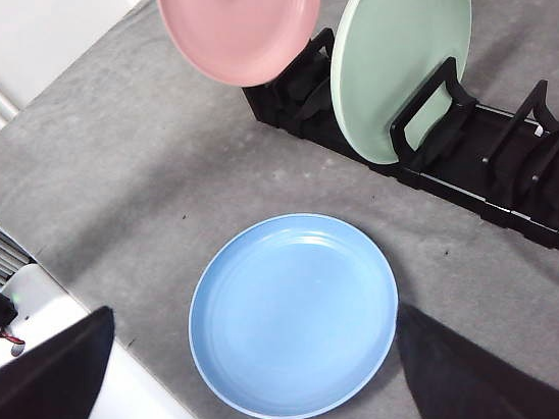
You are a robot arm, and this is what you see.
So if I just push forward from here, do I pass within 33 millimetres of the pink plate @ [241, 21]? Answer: No
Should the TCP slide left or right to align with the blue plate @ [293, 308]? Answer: Right
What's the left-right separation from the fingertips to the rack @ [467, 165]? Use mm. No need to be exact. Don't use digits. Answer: Two hundred twelve millimetres to the right
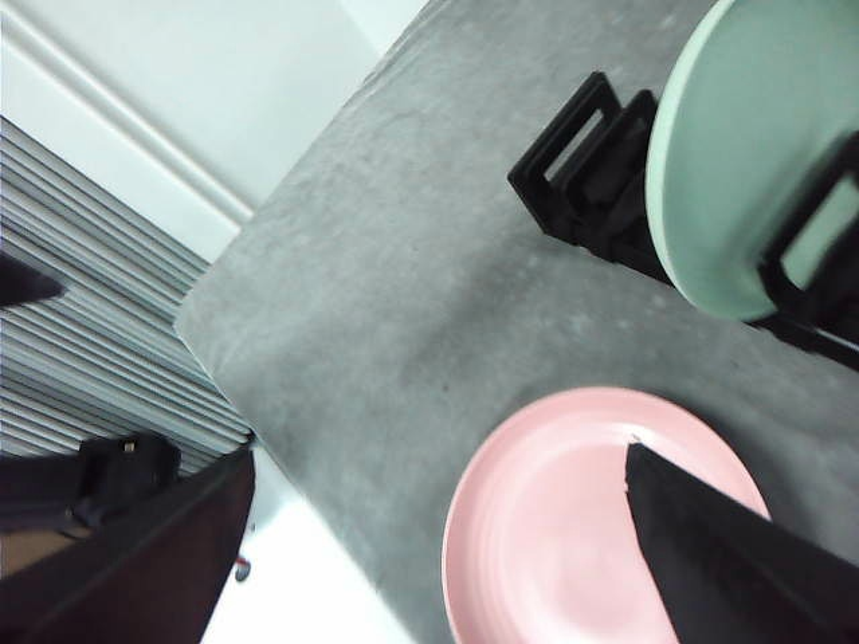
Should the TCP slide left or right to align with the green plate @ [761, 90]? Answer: Right
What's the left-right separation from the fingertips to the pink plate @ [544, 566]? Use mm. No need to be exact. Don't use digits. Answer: Sixty-seven millimetres to the right
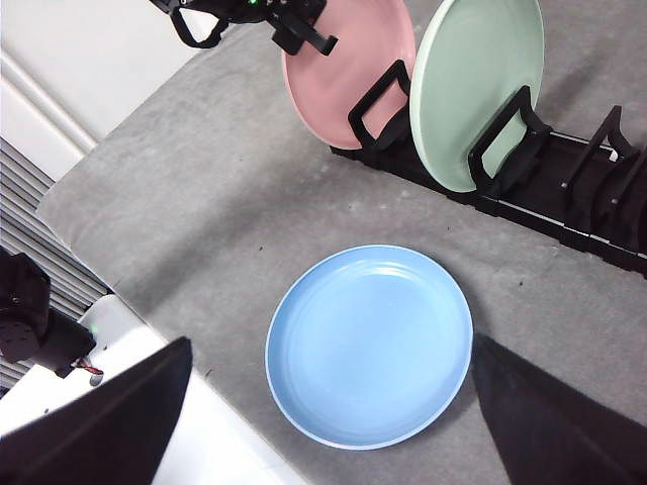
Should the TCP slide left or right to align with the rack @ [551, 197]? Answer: Right
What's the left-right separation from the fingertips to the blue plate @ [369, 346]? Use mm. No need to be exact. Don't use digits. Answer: Thirty-six millimetres to the right
